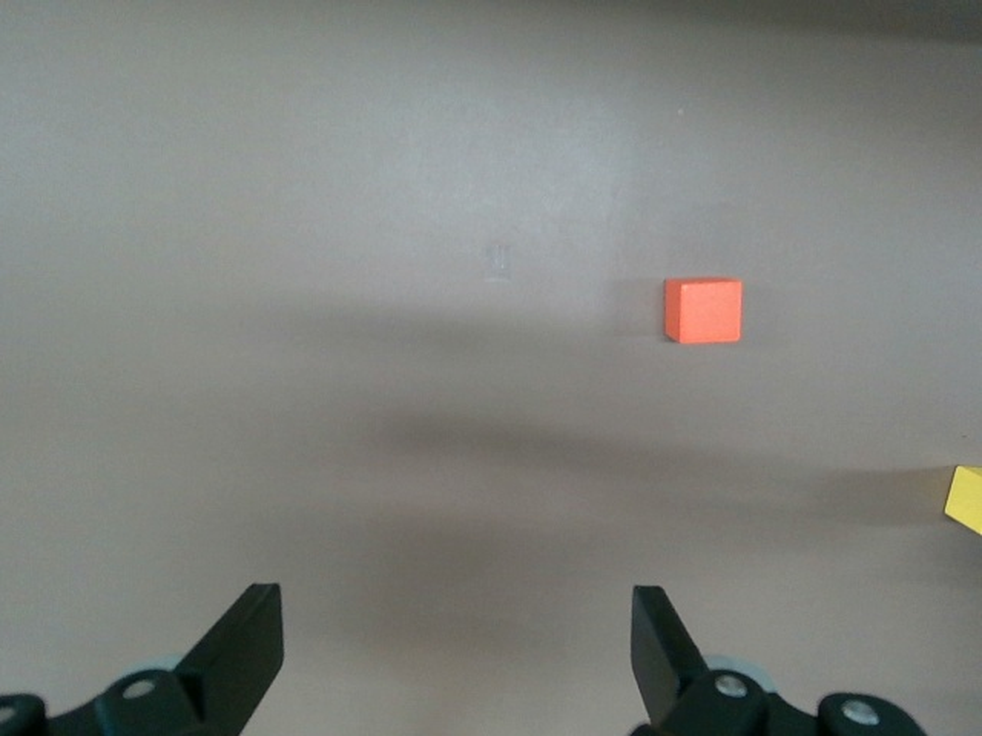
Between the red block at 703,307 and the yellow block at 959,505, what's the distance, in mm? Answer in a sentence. The actual distance between the red block at 703,307 and the yellow block at 959,505 is close to 332 mm.
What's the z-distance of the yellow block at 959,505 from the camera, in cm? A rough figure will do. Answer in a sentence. Measured from the camera, the yellow block at 959,505 is 56 cm away.
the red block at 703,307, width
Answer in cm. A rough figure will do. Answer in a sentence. The physical width of the red block at 703,307 comes out to 6 cm.
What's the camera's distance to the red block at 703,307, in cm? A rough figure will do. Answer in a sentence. In camera coordinates, the red block at 703,307 has a depth of 48 cm.
